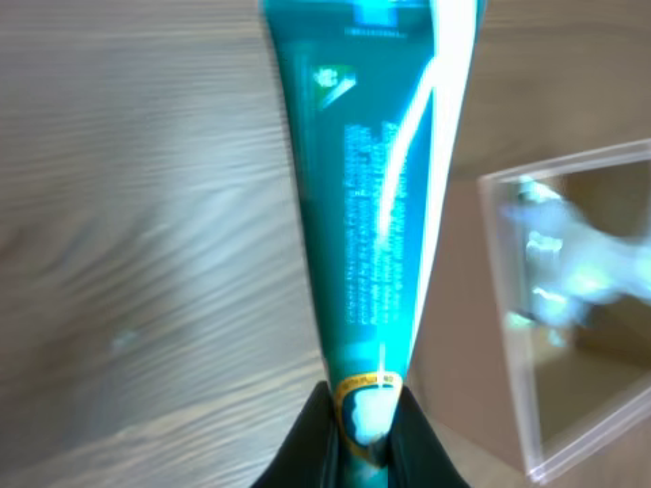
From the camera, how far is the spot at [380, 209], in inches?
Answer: 2.6
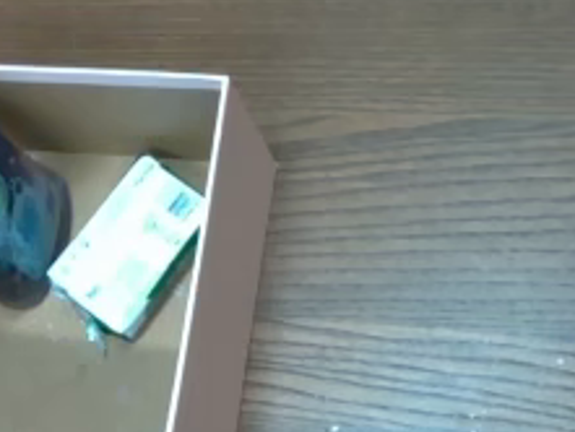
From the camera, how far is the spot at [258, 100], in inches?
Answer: 19.8
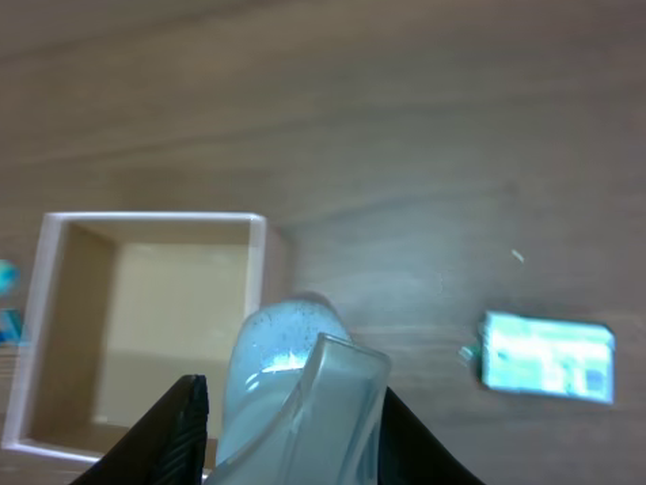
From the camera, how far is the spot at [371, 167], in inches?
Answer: 17.0
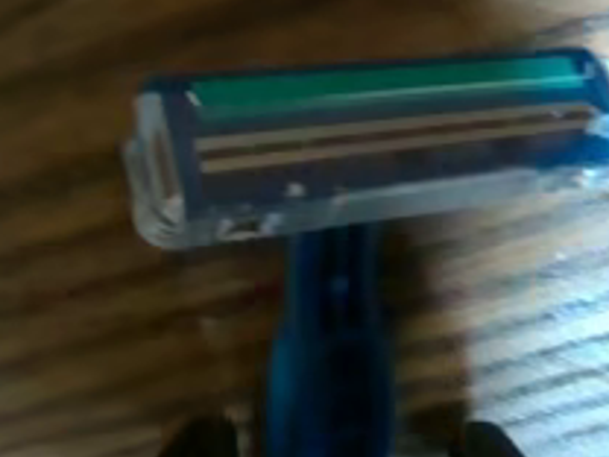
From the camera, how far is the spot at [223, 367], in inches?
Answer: 4.0
